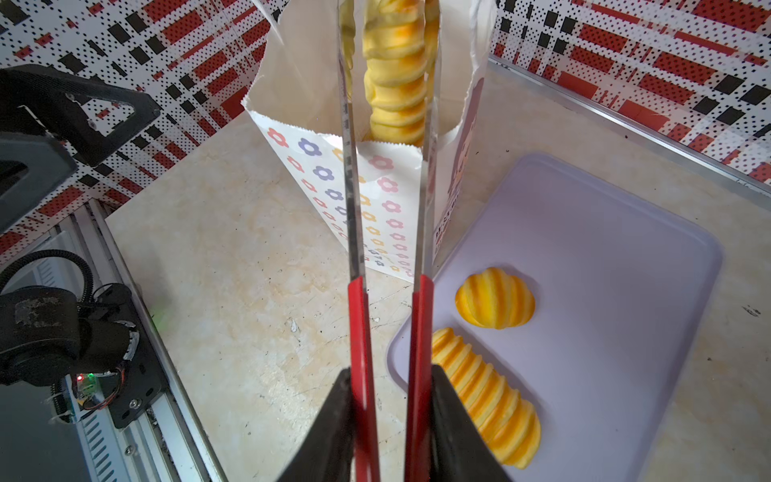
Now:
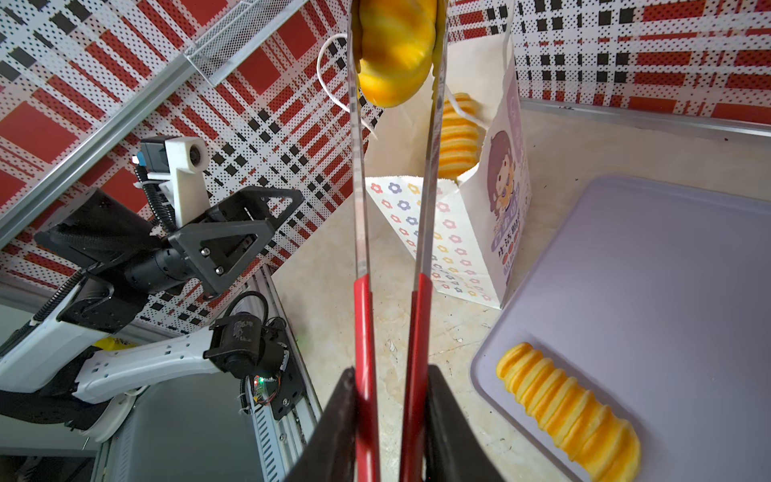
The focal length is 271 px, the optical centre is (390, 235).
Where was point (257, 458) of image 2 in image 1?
[88, 480]
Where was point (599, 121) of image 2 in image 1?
[532, 91]
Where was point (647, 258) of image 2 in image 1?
[559, 243]
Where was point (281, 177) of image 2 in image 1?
[113, 64]
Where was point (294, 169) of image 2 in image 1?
[139, 55]
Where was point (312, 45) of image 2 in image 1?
out of view
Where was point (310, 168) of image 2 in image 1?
[169, 62]
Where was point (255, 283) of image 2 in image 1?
[74, 229]
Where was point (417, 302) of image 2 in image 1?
on the gripper
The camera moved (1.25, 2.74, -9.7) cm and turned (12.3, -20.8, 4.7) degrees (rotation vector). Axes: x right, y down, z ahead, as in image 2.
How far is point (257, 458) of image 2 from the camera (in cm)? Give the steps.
In image 1: (88, 480)
Lens distortion: small, but non-square pixels can throw off triangulation
Depth ≈ 46.9 cm
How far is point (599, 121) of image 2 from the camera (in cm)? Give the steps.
In image 1: (532, 91)
Lens distortion: small, but non-square pixels can throw off triangulation
Depth ≈ 50.9 cm
